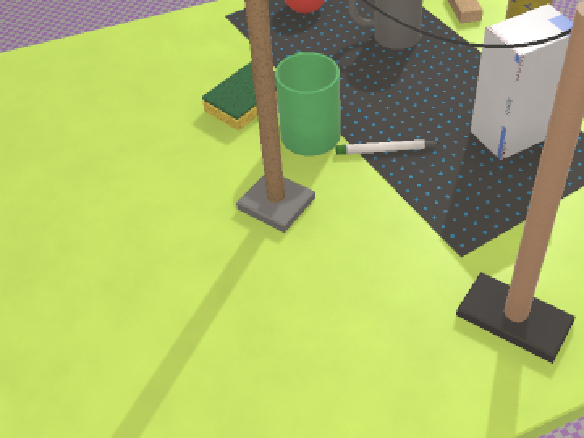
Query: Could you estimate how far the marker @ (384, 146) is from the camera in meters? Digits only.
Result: 0.979
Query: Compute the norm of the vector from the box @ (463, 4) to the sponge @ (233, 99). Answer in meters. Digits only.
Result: 0.384
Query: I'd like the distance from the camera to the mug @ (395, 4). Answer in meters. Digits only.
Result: 1.063
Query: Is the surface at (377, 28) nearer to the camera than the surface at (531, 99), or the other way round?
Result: surface at (531, 99)
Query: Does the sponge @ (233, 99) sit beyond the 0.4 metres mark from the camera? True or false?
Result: True.
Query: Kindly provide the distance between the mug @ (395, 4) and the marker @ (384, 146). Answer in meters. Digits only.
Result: 0.218
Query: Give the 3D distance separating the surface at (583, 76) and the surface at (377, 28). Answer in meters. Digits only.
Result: 0.586
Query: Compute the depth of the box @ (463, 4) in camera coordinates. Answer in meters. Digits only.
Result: 1.151
